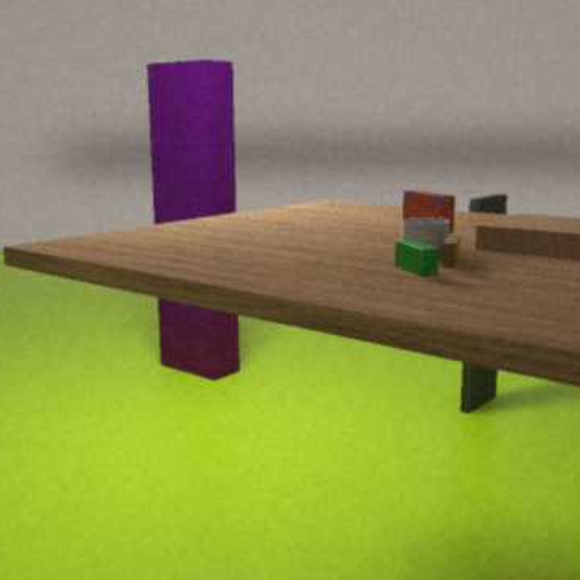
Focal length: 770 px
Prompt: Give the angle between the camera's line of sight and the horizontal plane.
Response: ~13 degrees

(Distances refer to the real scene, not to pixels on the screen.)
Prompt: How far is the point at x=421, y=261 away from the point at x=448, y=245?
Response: ~69 mm

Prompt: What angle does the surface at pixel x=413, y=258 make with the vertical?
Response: ~0 degrees

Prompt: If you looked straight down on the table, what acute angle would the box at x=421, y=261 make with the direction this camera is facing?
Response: ~18 degrees

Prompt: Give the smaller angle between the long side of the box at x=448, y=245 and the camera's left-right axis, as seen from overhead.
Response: ~74 degrees

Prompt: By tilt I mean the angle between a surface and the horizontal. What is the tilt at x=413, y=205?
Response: ~90 degrees

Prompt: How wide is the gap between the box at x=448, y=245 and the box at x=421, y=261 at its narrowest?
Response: ~30 mm

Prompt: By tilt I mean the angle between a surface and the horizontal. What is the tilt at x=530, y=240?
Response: ~90 degrees

